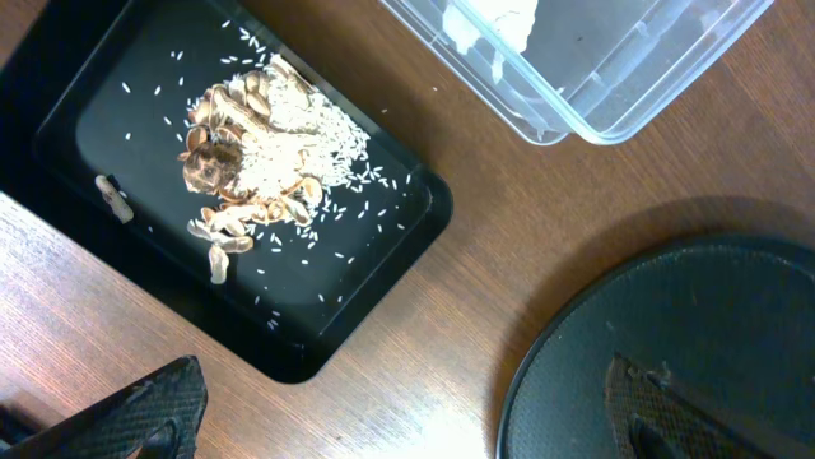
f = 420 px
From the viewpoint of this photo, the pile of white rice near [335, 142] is 301 mm away.
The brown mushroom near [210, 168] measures 37 mm across.
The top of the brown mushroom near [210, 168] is 16 mm above the table.
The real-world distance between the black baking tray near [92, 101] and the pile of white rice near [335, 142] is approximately 172 mm.
